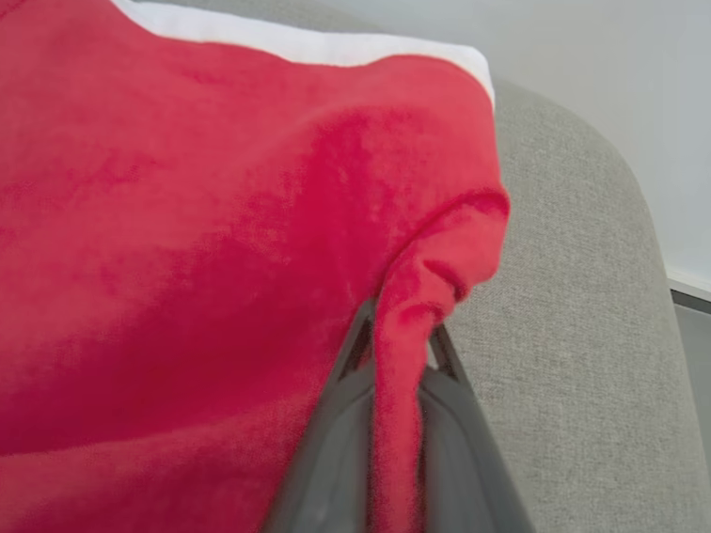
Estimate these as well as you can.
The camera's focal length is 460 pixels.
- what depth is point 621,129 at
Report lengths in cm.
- It's 42.6 cm away.
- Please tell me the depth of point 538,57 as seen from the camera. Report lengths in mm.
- 377 mm or so.
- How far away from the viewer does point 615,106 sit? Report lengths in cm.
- It's 40.5 cm away.
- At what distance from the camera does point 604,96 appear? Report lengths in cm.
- I'd say 39.9 cm.
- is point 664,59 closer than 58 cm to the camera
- yes
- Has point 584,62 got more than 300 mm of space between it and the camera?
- yes
